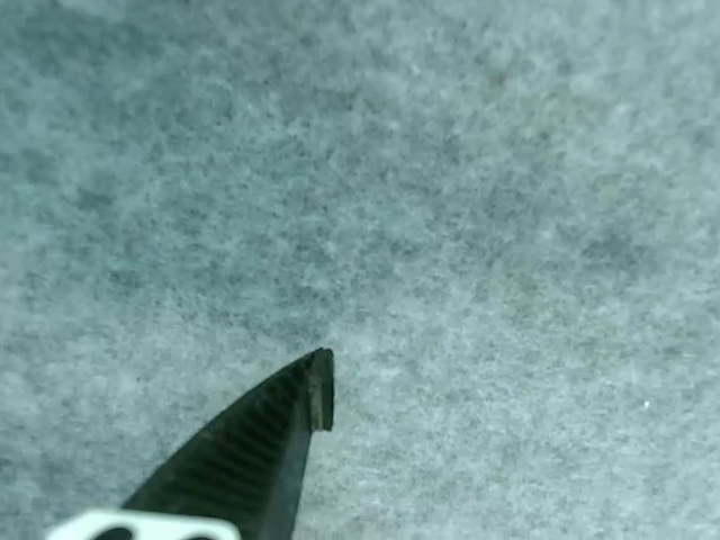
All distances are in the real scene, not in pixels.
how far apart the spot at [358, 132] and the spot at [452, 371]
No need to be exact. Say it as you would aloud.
Seven centimetres.

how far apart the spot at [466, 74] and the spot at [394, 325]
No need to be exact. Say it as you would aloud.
Six centimetres.

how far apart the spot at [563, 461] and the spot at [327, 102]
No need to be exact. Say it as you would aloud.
Eleven centimetres.

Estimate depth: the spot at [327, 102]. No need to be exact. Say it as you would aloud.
Eleven centimetres.

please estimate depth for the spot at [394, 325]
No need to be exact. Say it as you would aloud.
Thirteen centimetres.

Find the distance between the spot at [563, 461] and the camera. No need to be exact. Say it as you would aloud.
Fourteen centimetres.

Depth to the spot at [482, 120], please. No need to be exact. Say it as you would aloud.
Eleven centimetres.

